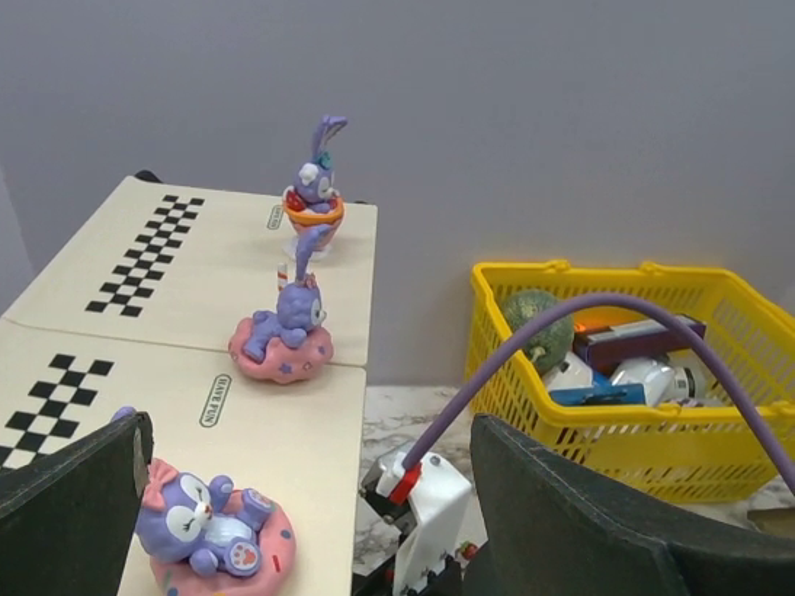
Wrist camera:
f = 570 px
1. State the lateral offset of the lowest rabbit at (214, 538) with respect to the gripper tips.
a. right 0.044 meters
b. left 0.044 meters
b. left 0.044 meters
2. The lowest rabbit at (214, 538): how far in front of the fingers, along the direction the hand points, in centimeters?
1.3 centimeters
